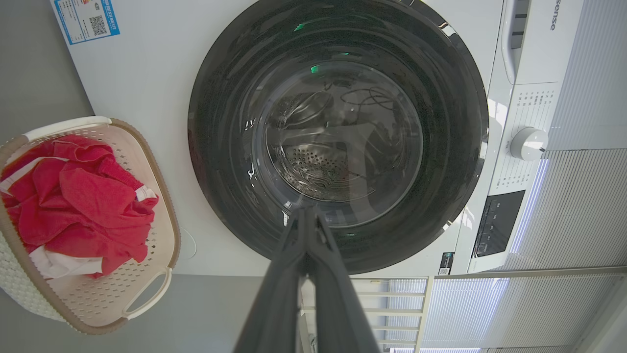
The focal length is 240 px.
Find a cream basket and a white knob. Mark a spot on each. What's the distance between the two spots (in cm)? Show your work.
Cream basket: at (81, 300), depth ≈ 34.1 cm
White knob: at (530, 140), depth ≈ 33.8 cm
Offset across the image ≈ 70.5 cm
Depth offset = 34.1 − 33.8 = 0.3 cm
Distance = √(offset across the image² + depth offset²) = √(70.5² + 0.3²) = 70.5 cm
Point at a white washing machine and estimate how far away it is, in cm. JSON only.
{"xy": [321, 103], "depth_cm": 39.4}
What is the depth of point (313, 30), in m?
0.30
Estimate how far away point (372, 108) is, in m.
0.38
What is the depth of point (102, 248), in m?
0.30
